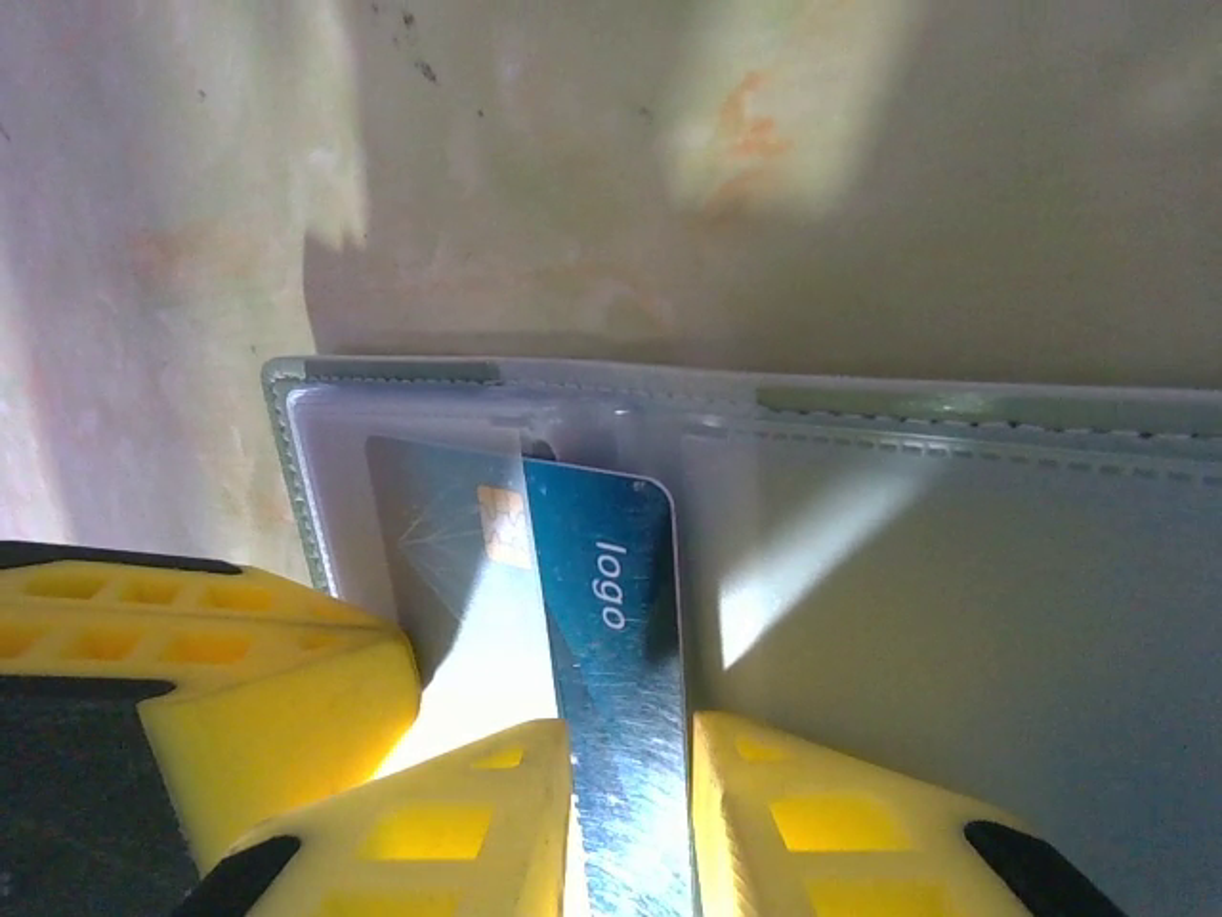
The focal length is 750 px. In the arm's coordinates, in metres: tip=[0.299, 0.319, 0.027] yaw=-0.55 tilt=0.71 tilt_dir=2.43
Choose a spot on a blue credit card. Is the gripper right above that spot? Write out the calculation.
Blue credit card: at (608, 633)
Going straight down, the gripper lands at: (650, 733)
Error right in the picture: about -0.006 m
Error up in the picture: about 0.013 m
Picture right, in the arm's axes = (cos(yaw), sin(yaw)) = (cos(-0.55), sin(-0.55)) = (0.853, -0.523)
Picture up, in the arm's axes = (-sin(yaw), cos(yaw)) = (0.523, 0.853)
Move = error right * picture right + error up * picture up = -0.006 * (0.853, -0.523) + 0.013 * (0.523, 0.853) = (0.002, 0.014) m
Goal = tip + move = (0.299, 0.319) + (0.002, 0.014) = (0.301, 0.333) m
Distance to move = sqrt(0.002^2 + 0.014^2) = 0.014 m
Lined up (within 0.02 m)? 0.014 < 0.02, so yes
